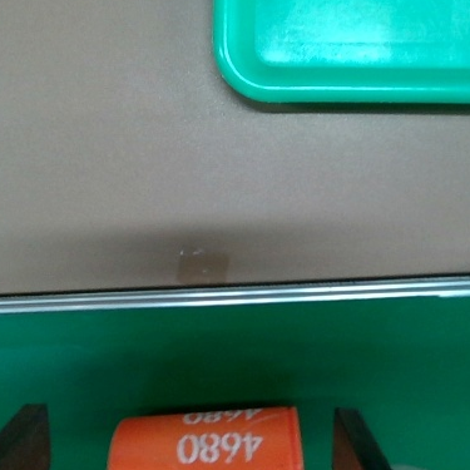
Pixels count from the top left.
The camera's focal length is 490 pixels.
Would lining up on the green tray located at <329, 21> mean heading right? True or false? -> True
Advance the TCP 7 cm along its approach direction: would it remain short of the green tray located at <329, 21>? True or false? -> True
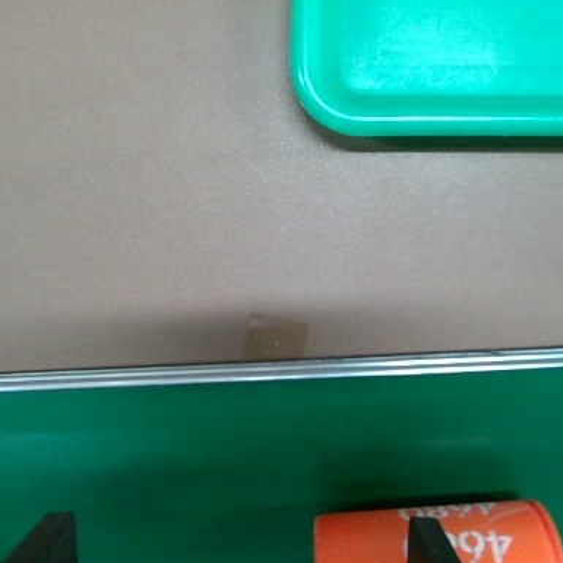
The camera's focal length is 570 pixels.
Would lining up on the green tray located at <408, 53> mean heading right? True or false? -> True
Advance the TCP 15 cm along its approach direction: would it remain short of the green tray located at <408, 53>? True or false? -> False
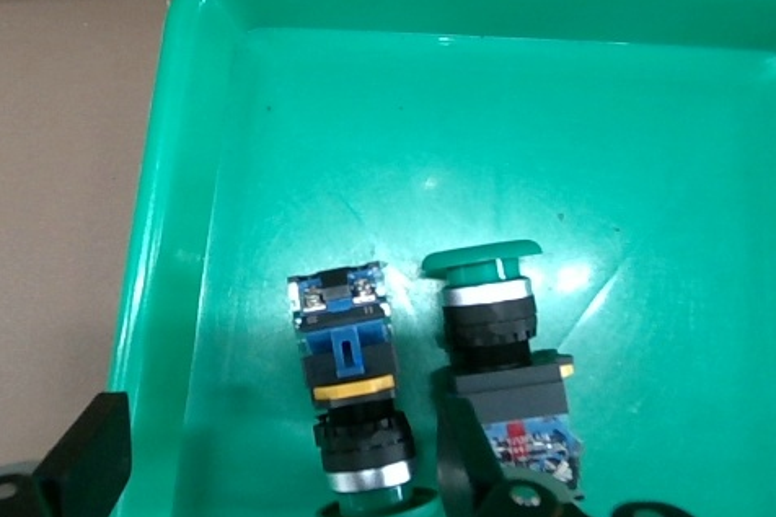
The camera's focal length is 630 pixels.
Would lining up on the green tray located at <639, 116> mean heading right? True or false? -> True
Advance the TCP 10 cm along its approach direction: would it remain short of the green tray? True or false? -> False
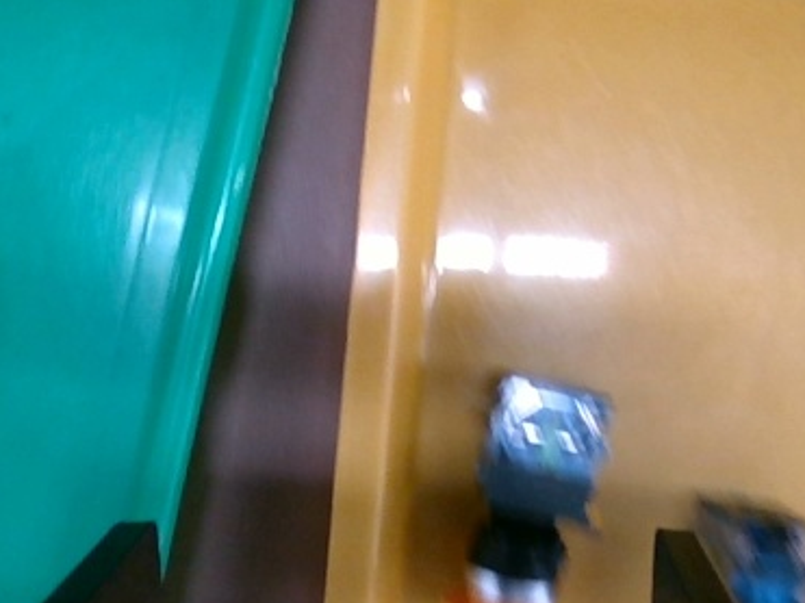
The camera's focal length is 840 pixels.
Would lining up on the green tray located at <42, 1> mean heading right? True or false? -> False
Advance the TCP 7.8 cm along its approach direction: would it remain short of the green tray located at <42, 1>? True or false? -> True
